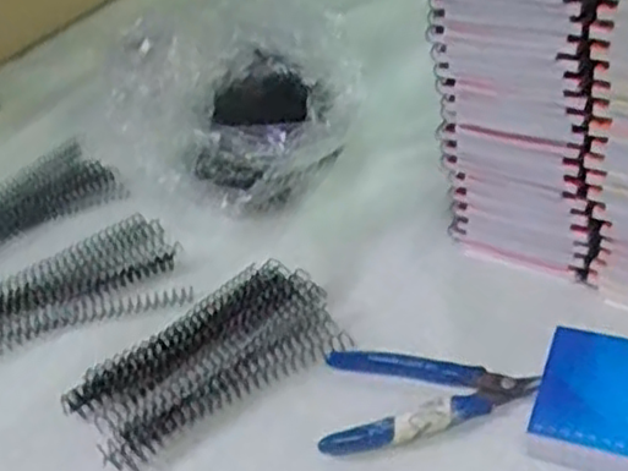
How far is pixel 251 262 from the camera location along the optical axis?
22.16 inches

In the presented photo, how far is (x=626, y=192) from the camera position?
1.512ft

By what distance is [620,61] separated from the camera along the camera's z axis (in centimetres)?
41.5

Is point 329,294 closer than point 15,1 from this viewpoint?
Yes

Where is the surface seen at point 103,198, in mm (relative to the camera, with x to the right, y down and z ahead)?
(-177, -31, 671)

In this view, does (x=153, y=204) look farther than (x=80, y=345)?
Yes

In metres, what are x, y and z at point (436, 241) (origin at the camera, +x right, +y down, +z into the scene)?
(0.090, 0.004, 0.599)

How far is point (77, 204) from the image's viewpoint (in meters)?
0.675

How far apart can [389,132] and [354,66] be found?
104mm

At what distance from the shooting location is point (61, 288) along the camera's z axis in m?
0.576

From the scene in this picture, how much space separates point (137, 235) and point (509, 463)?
32.4 cm

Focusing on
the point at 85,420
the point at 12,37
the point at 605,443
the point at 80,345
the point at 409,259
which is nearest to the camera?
the point at 605,443

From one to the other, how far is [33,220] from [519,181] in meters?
0.384

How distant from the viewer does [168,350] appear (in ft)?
1.652

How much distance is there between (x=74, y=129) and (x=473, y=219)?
0.432 metres

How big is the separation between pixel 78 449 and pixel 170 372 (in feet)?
0.227

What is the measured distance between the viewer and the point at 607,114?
1.436ft

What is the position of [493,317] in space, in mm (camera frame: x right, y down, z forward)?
(117, 53, 531)

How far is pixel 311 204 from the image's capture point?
0.633m

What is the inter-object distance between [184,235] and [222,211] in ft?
0.111

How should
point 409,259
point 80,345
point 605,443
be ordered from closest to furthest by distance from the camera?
point 605,443 → point 80,345 → point 409,259

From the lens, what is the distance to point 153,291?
0.567 metres
